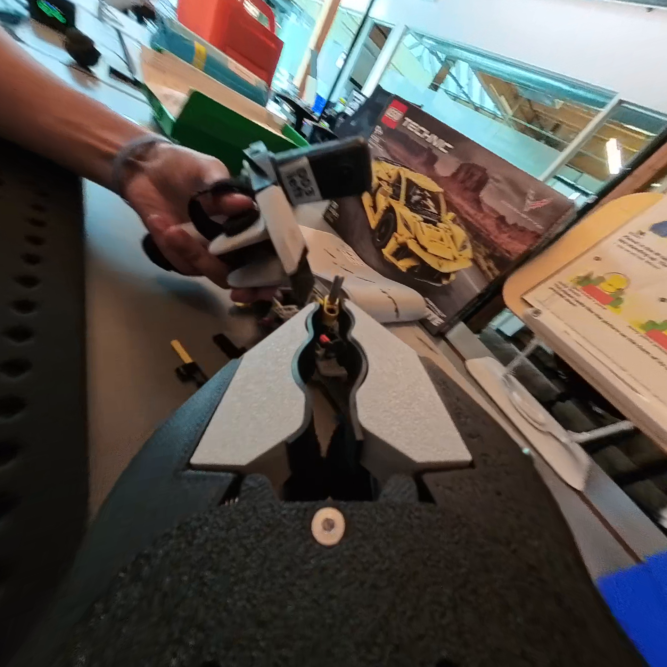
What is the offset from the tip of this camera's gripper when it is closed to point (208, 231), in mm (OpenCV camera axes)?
(-82, -52, 33)

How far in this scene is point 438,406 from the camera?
0.255 ft

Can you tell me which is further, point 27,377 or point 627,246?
point 627,246

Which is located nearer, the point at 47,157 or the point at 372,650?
the point at 372,650

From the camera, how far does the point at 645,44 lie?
2.687 m

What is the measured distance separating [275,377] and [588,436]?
0.541 meters

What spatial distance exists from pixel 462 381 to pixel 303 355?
0.400m

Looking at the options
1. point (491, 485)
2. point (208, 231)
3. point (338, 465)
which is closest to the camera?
point (491, 485)

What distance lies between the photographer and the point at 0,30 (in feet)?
0.708

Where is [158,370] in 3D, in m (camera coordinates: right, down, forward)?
(-0.120, 0.025, 0.192)

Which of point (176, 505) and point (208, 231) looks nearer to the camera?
point (176, 505)

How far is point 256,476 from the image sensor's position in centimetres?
6.0

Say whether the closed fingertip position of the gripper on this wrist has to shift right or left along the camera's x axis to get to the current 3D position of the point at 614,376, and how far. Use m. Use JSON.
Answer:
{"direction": "right", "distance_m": 0.337}

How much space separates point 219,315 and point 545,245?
1.568ft

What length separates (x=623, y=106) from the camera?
2.892 m

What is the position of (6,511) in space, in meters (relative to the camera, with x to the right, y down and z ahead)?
(-0.120, 0.065, 0.103)

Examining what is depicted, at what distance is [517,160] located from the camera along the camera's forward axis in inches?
144.70

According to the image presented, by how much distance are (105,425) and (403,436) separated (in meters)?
0.168

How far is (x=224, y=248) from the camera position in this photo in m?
0.173

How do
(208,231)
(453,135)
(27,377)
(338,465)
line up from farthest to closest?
(453,135), (338,465), (208,231), (27,377)

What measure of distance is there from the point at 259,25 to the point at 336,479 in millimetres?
1552

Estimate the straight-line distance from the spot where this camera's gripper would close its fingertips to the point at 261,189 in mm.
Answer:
86

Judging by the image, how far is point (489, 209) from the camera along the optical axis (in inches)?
16.92

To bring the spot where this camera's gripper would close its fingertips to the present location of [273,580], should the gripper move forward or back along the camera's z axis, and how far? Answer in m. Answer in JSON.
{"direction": "back", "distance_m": 0.109}

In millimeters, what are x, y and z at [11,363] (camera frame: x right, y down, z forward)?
(-156, 15, 135)

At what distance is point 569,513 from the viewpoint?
1.107 ft

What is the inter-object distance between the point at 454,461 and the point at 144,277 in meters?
0.276
